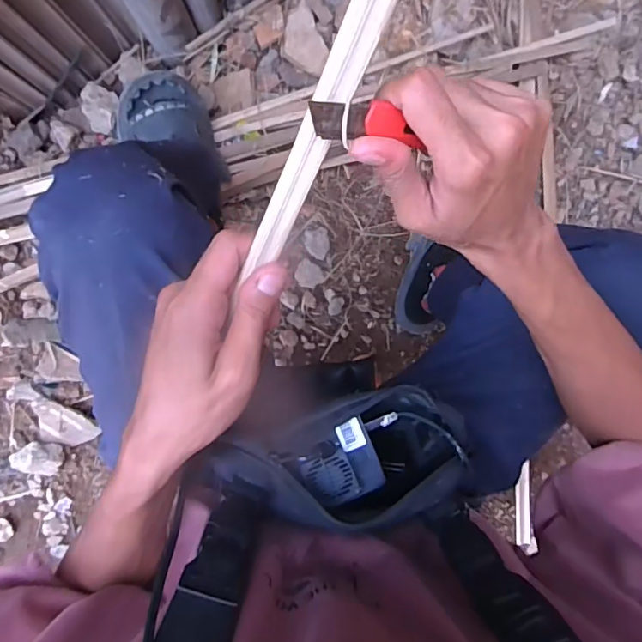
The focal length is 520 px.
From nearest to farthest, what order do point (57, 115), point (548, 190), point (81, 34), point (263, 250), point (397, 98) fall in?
point (397, 98), point (263, 250), point (81, 34), point (57, 115), point (548, 190)

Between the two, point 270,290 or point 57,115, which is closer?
point 270,290

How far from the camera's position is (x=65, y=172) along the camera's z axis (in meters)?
0.366

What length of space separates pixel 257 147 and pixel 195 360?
62.2 centimetres

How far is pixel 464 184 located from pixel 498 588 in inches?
10.07

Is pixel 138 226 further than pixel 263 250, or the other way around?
pixel 138 226

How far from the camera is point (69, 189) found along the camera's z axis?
360 mm

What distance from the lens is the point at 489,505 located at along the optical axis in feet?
3.321

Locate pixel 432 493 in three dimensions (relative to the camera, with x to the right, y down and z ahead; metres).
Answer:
(0.088, 0.137, 0.412)

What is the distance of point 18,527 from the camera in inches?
36.91

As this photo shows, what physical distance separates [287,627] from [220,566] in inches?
2.17

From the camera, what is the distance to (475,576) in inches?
13.73

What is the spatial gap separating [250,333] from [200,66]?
711mm

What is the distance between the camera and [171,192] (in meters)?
0.372

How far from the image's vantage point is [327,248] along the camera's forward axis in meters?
0.933

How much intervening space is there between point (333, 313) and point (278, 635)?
67.4 cm

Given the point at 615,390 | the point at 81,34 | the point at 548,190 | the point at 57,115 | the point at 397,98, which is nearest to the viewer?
the point at 397,98

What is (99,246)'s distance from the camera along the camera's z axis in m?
0.355

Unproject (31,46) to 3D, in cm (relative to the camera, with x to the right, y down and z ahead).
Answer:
(-39.8, -37.7, 71.4)

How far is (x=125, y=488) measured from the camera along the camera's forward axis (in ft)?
1.068

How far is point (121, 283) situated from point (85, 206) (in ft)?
0.187

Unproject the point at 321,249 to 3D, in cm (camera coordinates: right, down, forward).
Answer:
(0.1, -12.9, 93.1)

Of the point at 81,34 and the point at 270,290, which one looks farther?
the point at 81,34
